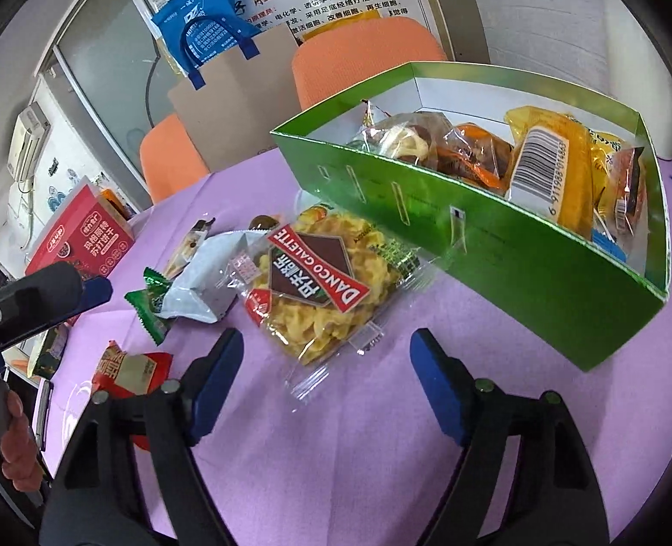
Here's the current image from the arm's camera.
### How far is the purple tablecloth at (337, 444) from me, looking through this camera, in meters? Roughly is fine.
0.11 m.

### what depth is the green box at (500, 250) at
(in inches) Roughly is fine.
4 in.

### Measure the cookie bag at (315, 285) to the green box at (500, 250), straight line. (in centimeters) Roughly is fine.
9 cm.

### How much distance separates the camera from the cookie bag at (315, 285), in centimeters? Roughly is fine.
13 cm.

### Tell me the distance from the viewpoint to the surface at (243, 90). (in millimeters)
558 mm.

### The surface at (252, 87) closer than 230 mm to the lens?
No.

